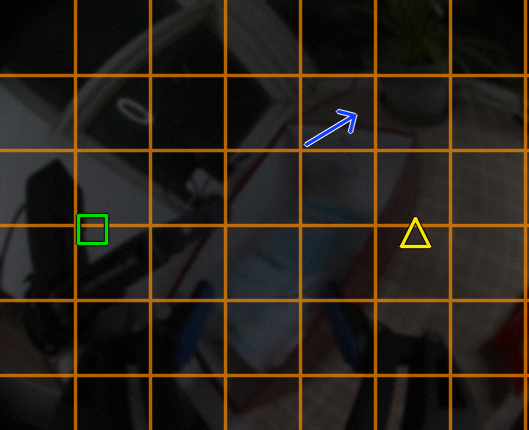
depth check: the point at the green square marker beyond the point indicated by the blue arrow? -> No
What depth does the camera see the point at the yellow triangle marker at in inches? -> 7.7
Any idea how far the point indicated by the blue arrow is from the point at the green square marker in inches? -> 20.0
